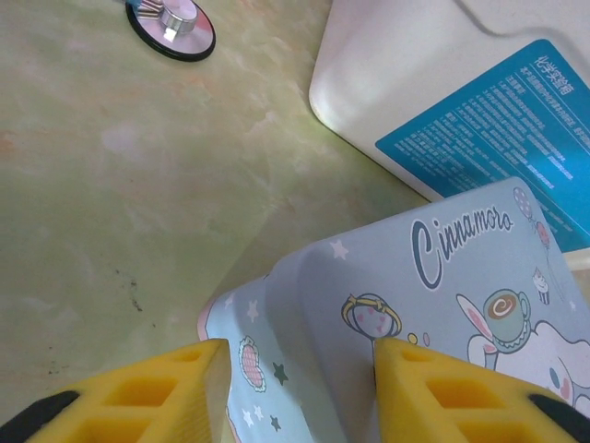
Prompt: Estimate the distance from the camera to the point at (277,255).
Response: 18.0 cm.

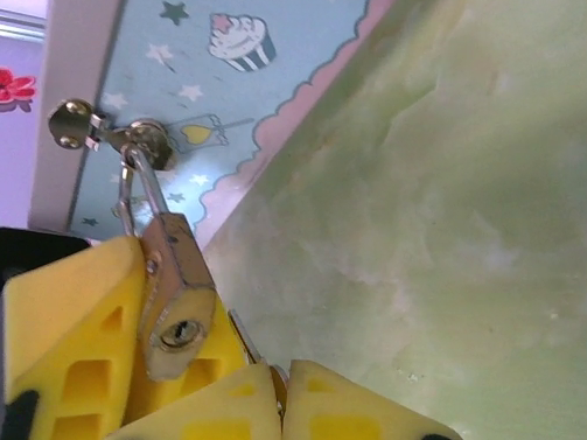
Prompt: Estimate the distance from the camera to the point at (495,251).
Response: 11.9 cm.

